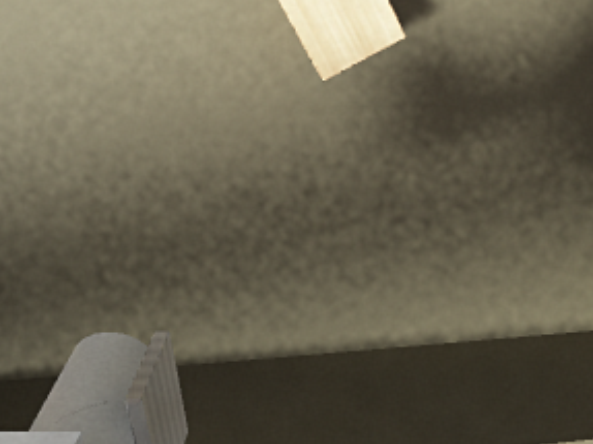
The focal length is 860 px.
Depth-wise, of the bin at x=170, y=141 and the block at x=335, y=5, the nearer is the block.
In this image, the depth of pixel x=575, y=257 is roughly 33.3 centimeters.
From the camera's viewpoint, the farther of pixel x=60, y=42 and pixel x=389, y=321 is pixel x=389, y=321.
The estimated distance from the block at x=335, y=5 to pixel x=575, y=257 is 15.3 centimeters.
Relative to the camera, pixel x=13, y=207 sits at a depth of 29.9 centimeters.
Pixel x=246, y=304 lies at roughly 32.4 centimeters from the camera.
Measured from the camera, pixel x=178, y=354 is 32.9 centimeters away.
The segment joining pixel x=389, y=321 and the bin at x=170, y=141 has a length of 11.0 centimeters.
